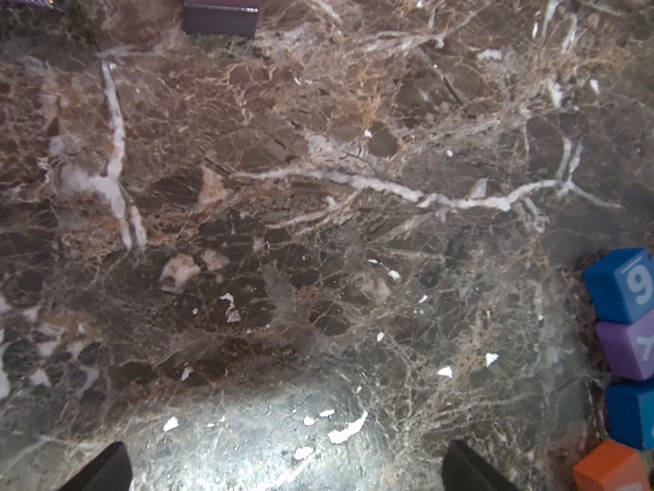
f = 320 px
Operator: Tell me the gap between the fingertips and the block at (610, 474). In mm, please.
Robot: Something like 192 millimeters.
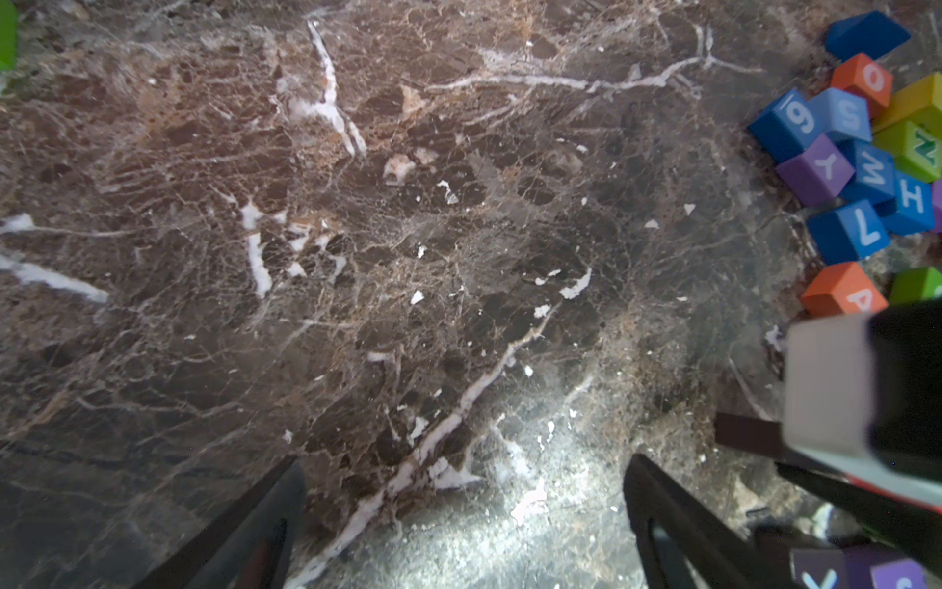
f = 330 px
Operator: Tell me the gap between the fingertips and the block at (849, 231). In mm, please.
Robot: Something like 248 millimeters.
